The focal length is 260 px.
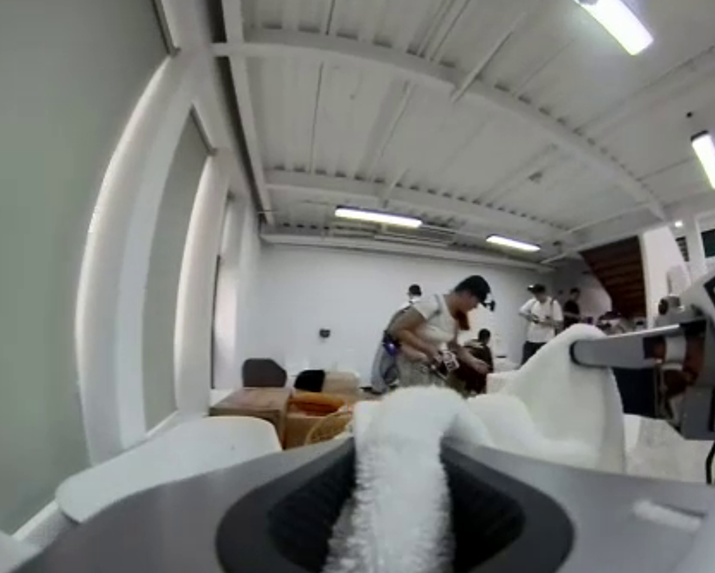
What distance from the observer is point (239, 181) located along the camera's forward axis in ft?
8.420

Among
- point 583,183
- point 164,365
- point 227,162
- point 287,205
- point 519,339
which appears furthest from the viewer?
point 519,339

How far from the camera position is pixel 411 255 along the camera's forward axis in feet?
15.473

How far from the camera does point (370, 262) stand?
14.779 ft

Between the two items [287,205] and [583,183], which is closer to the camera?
[583,183]

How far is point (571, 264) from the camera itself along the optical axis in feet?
15.806

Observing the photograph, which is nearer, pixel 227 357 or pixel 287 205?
pixel 227 357

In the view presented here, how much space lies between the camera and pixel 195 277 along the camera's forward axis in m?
1.828

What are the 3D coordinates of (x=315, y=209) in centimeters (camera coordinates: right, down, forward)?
(-63.3, -116.4, 382.5)

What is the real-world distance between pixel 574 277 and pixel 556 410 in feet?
21.652

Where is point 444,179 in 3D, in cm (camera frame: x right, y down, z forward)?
(104.0, -132.6, 297.1)

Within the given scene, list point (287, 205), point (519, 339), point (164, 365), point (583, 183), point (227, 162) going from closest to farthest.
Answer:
point (164, 365), point (227, 162), point (583, 183), point (287, 205), point (519, 339)

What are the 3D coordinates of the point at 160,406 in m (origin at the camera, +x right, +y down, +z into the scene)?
(-1.306, 0.749, 1.367)

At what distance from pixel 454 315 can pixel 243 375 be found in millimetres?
1866

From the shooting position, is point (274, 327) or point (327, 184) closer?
point (327, 184)

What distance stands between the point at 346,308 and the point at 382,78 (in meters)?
3.267

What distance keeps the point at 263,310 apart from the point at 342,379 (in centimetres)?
231.8

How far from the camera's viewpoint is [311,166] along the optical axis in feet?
9.274

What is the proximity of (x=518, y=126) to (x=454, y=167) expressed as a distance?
33.75 inches

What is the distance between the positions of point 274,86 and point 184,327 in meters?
1.966

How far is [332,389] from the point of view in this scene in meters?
2.074

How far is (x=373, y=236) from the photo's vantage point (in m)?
4.240

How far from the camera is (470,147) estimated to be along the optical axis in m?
2.349
